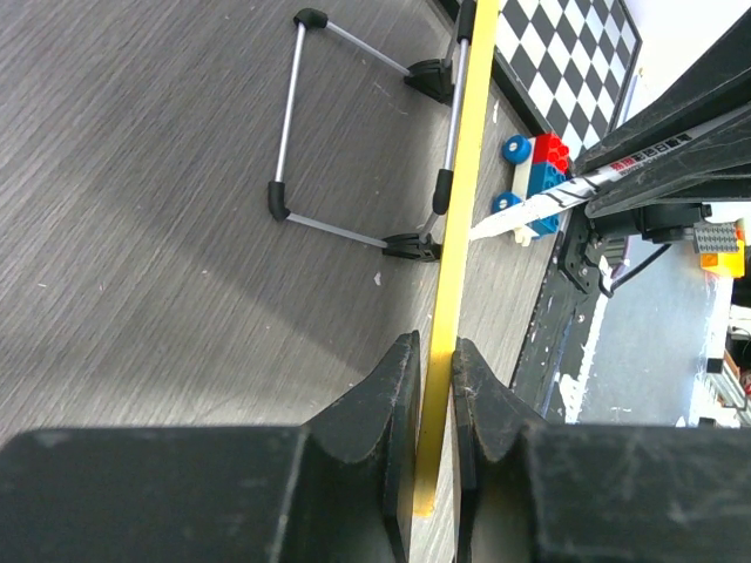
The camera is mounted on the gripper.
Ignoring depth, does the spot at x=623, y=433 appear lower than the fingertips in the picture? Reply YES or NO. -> YES
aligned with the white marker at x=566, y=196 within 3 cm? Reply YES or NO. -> NO
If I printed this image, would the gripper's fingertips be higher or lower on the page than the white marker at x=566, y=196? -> lower
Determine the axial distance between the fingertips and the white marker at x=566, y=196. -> roughly 7.0 cm
